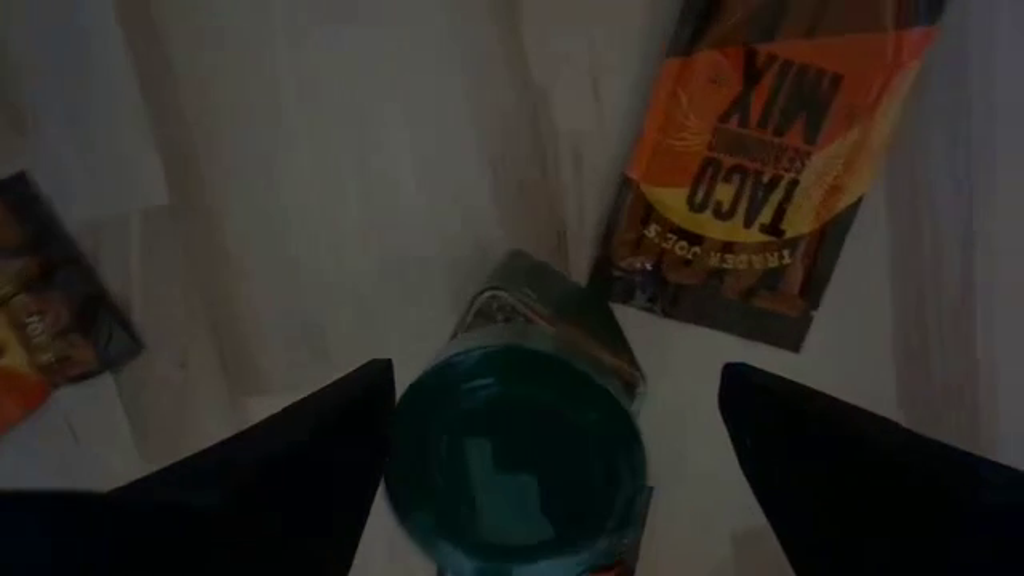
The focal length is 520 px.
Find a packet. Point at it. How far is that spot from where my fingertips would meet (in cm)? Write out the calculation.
Where the fingertips would meet: at (565, 378), depth ≈ 10.9 cm
Packet: at (784, 82), depth ≈ 16.1 cm
Ahead = object depth - fingertip depth = 16.1 - 10.9 = 5.2 cm
Right of the fingertips ≈ 7.4 cm
Down from the fingertips ≈ -8.4 cm
Distance = √(ahead² + right² + down²) = √(5.2² + 7.4² + (-8.4)²) = 12.3 cm
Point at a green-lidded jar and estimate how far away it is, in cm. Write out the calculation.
Location: (517, 474)
Edge pixels: (396, 413), (629, 413)
Size in pixels = 629 - 396 = 233 px
Real size ≈ 3.9 cm
Depth = focal length × real size / size in pixels = 520 × 3.9 / 233 = 8.7 cm
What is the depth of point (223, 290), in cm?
19.7
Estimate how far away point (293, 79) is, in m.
0.182
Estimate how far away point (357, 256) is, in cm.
19.2
